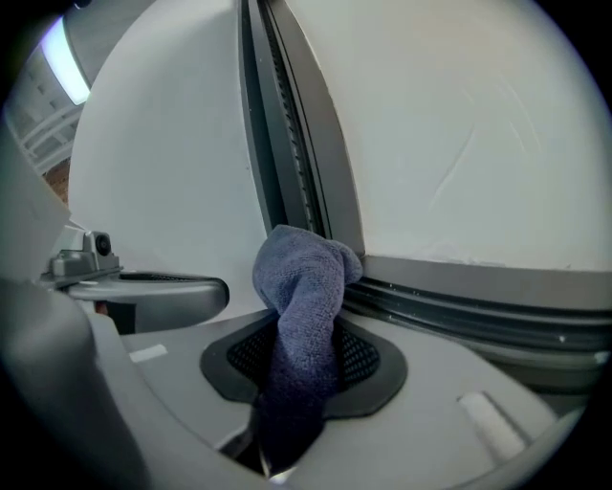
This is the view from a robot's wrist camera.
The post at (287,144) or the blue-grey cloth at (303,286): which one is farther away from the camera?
The post
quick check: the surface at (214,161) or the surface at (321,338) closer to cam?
The surface at (321,338)
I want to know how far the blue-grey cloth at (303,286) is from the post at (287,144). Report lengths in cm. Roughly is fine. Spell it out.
Fourteen centimetres
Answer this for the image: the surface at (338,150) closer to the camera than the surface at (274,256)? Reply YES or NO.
NO
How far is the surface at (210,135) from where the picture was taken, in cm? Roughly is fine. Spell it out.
Fifteen centimetres
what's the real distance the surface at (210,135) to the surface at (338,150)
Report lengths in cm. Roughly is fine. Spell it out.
Eighteen centimetres
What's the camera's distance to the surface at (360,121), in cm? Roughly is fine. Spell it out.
Thirteen centimetres
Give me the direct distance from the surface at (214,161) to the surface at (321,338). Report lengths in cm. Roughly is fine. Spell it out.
Twenty-three centimetres
